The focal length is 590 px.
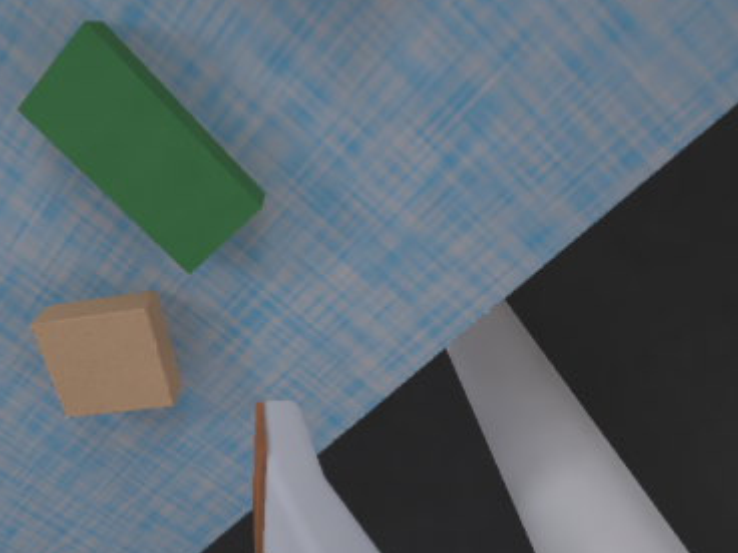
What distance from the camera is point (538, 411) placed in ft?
1.780

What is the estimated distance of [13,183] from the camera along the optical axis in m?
0.266

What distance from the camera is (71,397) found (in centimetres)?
28.7

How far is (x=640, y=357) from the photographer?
70.3cm

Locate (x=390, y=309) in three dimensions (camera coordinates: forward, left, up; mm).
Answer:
(313, -9, -19)

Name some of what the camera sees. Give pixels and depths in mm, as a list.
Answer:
- box (109, 353): 280 mm
- block (141, 147): 245 mm

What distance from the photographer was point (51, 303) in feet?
0.956

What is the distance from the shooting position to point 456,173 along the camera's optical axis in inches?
11.44

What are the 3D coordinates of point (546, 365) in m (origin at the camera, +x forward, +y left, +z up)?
(0.623, -0.168, -0.093)

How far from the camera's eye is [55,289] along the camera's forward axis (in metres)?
0.289

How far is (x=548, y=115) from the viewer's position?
28.6cm
